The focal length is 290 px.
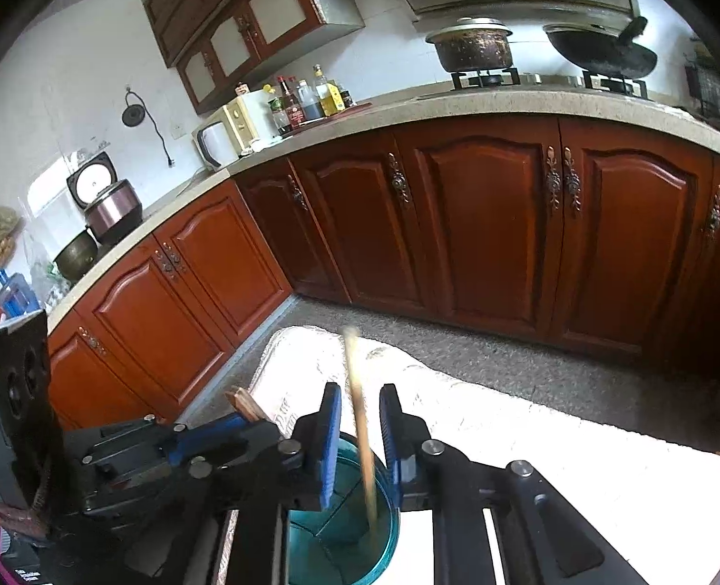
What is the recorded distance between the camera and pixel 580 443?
0.170 m

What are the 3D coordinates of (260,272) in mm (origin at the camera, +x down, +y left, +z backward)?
(-98, 464, -1312)

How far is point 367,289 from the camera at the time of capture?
1.134 m

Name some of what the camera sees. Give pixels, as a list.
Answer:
- wooden stick (362, 426)

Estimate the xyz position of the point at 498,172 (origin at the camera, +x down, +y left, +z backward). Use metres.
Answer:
(-0.275, -0.312, -0.571)

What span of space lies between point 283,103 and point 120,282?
0.974m

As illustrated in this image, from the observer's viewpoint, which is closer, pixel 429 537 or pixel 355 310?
pixel 429 537

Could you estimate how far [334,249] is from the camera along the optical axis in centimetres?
107.7

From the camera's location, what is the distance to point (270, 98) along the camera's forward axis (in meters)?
1.057

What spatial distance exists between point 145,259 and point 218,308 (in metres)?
0.396

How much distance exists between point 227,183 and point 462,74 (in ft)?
3.224

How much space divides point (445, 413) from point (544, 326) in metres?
0.691

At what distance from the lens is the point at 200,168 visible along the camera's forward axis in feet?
4.710

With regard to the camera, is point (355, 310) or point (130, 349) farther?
point (355, 310)

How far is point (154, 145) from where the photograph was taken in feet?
3.856

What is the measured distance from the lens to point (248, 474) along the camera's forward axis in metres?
0.071

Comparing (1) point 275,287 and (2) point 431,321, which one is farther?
(1) point 275,287

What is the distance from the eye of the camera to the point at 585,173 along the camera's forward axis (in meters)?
0.438
